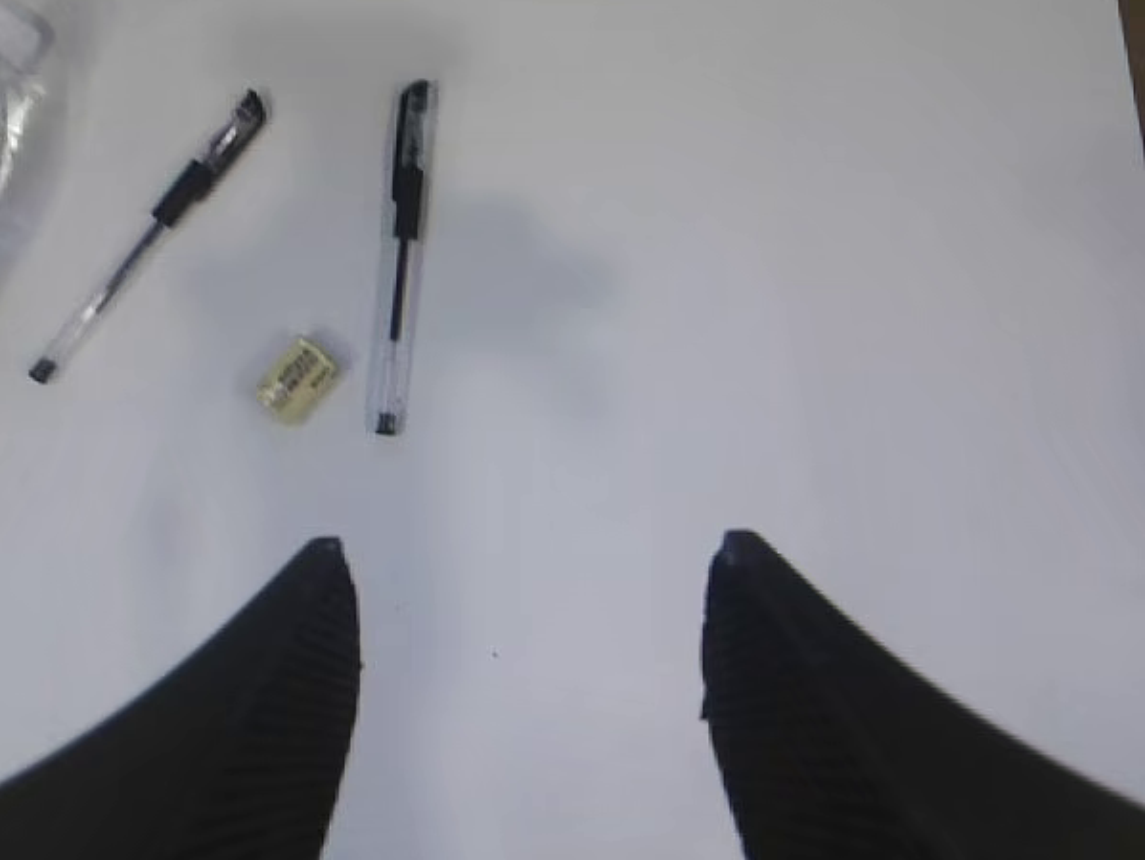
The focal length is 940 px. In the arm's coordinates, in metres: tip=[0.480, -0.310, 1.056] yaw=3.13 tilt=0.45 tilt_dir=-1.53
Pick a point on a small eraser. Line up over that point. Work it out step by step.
Small eraser: at (295, 376)
Spot straight below the gripper: (529, 440)
Error right in the picture ≈ -0.095 m
Error up in the picture ≈ 0.027 m
Picture right, in the arm's axes = (cos(yaw), sin(yaw)) = (cos(3.13), sin(3.13)) = (-1.000, 0.012)
Picture up, in the arm's axes = (-sin(yaw), cos(yaw)) = (-0.012, -1.000)
Move = error right · picture right + error up · picture up = -0.095 · (-1.000, 0.012) + 0.027 · (-0.012, -1.000) = (0.095, -0.028) m
New position = tip + move = (0.480, -0.310) + (0.095, -0.028) = (0.575, -0.338) m
Distance to move = √(0.095² + (-0.028)²) = 0.099 m
Lined up already (within 0.02 m)? 0.099 ≥ 0.02, so no
